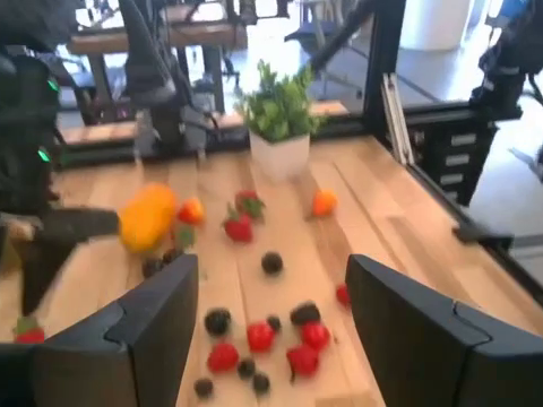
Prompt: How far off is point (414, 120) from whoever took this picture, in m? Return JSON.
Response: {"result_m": 0.677}

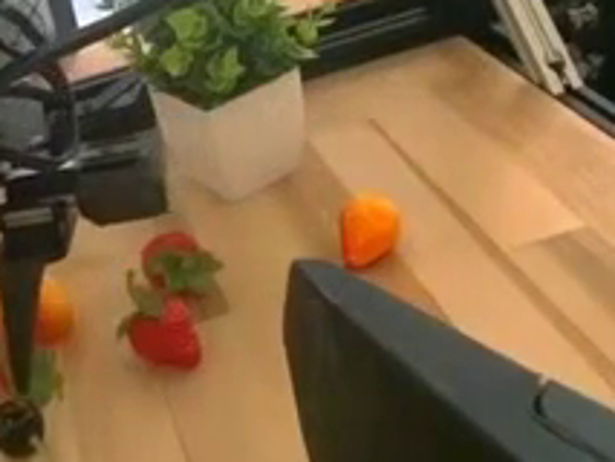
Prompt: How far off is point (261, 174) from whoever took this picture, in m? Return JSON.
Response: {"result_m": 0.557}

